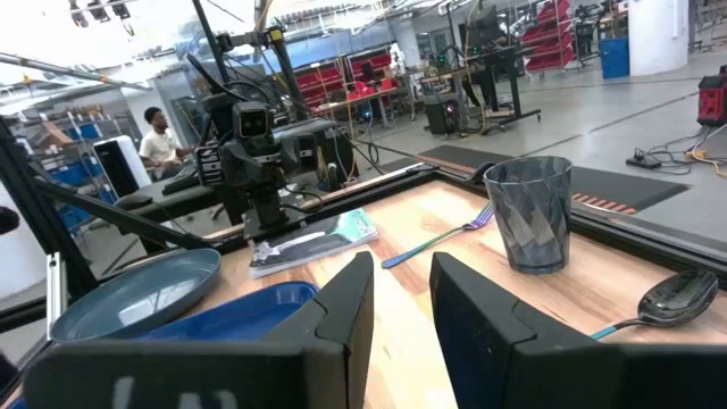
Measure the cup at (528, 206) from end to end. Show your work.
Physical size: about 13.2 cm
Edges: (528, 158), (528, 272)
Size in pixels = 272 - 158 = 114 px
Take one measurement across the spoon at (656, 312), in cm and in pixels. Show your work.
Physical size: about 3.1 cm
Edges: (646, 293), (663, 326)
Size in pixels = sqrt((663 - 646)^2 + (326 - 293)^2) = 37 px
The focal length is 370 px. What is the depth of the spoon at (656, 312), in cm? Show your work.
Depth = focal length * physical size / size in pixels = 370 * 3.1 / 37 = 31.0 cm
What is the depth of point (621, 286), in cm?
36.1
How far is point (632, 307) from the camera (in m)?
0.333
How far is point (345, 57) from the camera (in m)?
4.714
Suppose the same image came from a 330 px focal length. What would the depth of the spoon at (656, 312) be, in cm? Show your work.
Depth = focal length * physical size / size in pixels = 330 * 3.1 / 37 = 27.6 cm
